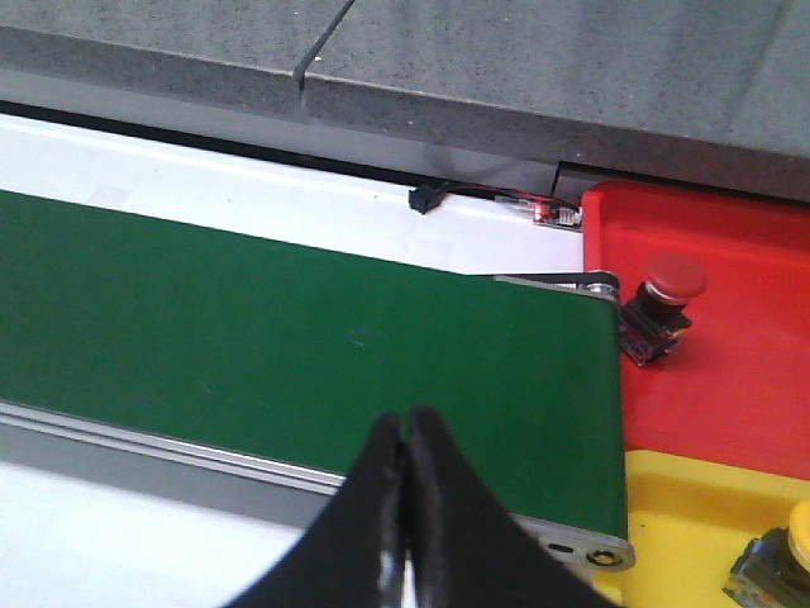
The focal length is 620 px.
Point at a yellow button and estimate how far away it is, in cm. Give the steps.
Location: (800, 516)
Opposite edges: (798, 504), (798, 561)
Apparent span = 561 - 504 = 57 px
Actual span ≈ 2.5 cm
Distance = focal length · actual span / apparent span = 620 · 2.5 / 57 = 27.2 cm
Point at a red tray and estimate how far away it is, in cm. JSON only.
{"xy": [727, 399], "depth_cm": 42.0}
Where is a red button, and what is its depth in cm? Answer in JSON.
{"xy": [676, 275], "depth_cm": 39.0}
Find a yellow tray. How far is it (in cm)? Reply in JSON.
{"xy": [696, 512], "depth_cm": 35.6}
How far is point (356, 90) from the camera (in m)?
0.499
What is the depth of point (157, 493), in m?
0.352
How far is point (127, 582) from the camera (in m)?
0.323
